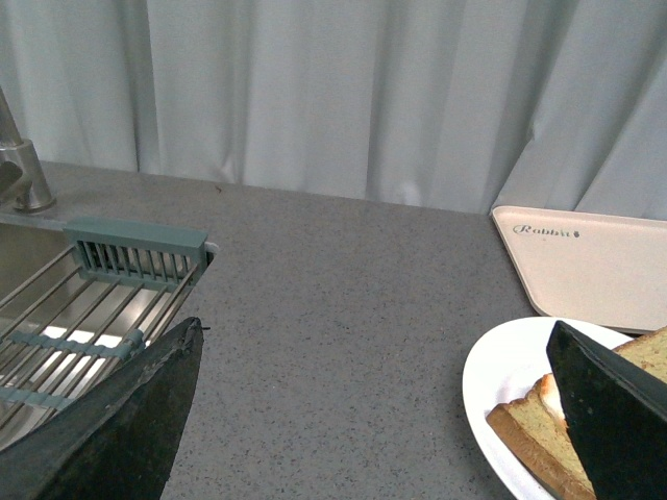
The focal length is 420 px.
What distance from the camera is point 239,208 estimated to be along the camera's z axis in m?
0.648

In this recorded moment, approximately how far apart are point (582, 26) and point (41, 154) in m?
0.868

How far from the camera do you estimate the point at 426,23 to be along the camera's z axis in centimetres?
54.0

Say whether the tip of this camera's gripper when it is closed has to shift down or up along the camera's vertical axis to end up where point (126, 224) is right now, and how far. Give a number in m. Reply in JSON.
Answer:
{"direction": "up", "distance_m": 0.063}

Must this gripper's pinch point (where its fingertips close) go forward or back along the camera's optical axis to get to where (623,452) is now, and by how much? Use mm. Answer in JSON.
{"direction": "back", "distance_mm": 26}

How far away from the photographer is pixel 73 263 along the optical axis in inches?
22.13

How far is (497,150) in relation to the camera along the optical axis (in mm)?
627

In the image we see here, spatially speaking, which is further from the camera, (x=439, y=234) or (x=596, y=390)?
(x=439, y=234)

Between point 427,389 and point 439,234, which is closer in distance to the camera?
point 427,389

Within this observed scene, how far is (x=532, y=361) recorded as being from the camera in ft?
1.281

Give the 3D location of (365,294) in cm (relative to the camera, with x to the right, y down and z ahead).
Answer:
(3.7, 4.5, 48.5)

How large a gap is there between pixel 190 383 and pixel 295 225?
1.733ft

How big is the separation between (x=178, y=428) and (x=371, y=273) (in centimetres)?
44.2

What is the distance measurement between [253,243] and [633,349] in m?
0.431

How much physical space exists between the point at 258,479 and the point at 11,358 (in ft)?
1.014

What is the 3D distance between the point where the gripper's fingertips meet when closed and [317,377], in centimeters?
29.0

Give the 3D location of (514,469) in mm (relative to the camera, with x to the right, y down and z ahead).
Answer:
(129, 152, 293)

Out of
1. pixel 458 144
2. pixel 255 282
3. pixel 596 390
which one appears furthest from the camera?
pixel 458 144

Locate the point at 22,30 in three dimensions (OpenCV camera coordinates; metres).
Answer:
(-0.461, -0.334, 0.613)

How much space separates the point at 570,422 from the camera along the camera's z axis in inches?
3.51

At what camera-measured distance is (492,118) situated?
59.3cm

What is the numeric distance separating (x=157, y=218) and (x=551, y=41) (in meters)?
0.594

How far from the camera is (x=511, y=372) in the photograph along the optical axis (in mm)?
374

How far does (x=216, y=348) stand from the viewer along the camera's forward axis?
0.400 m

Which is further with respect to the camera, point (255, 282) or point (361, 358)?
point (255, 282)

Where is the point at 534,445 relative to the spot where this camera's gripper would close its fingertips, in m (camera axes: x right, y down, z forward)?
(0.134, 0.113, 0.191)

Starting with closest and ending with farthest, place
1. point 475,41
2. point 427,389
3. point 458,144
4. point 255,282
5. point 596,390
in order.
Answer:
point 596,390
point 427,389
point 255,282
point 475,41
point 458,144
